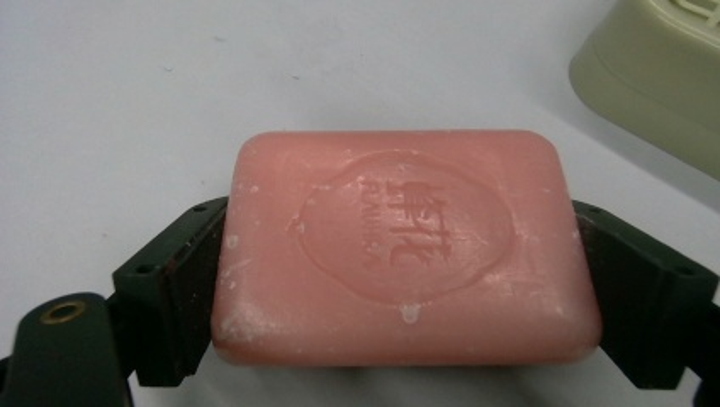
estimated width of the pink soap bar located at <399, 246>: 4.7 cm
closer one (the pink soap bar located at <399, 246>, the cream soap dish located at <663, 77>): The pink soap bar
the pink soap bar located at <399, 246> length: 7.0 cm
